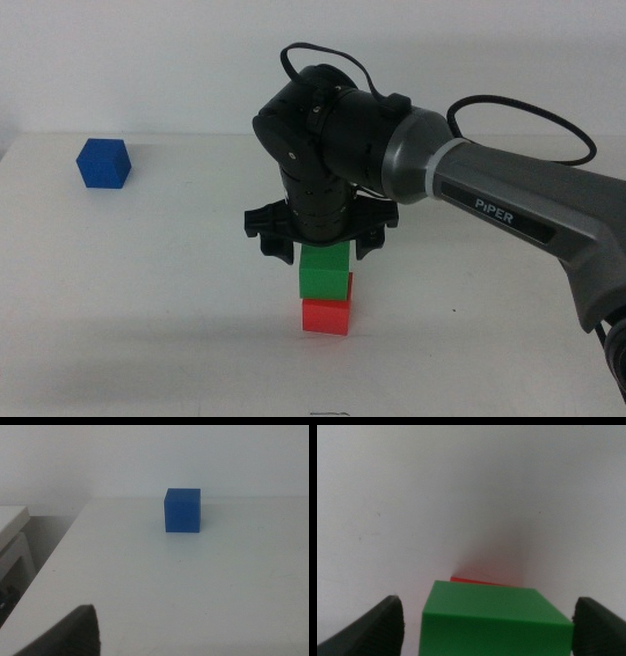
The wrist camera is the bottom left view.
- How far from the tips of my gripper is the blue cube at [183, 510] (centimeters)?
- About 40.1 cm.
